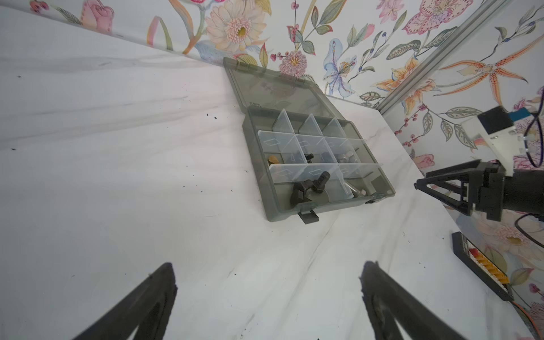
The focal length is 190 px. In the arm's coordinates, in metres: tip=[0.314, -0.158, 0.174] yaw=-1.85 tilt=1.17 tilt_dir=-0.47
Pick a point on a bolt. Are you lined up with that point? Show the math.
Bolt: pixel (318, 187)
Spot straight below the gripper: (206, 303)
Gap right in the picture ≈ 0.172 m
Gap up in the picture ≈ 0.175 m
Picture right, in the arm's axes = (cos(yaw), sin(yaw)) = (cos(-1.85), sin(-1.85)) = (-0.276, -0.961)
Picture up, in the arm's axes = (-sin(yaw), cos(yaw)) = (0.961, -0.276)
Move = gap right * picture right + gap up * picture up = 0.172 * (-0.276, -0.961) + 0.175 * (0.961, -0.276) = (0.121, -0.214) m
New position = tip + move = (0.314, -0.158) + (0.121, -0.214) = (0.435, -0.372) m
Length of the move = sqrt(0.121^2 + (-0.214)^2) = 0.246 m
Lined up (within 0.02 m)? 0.246 >= 0.02, so no
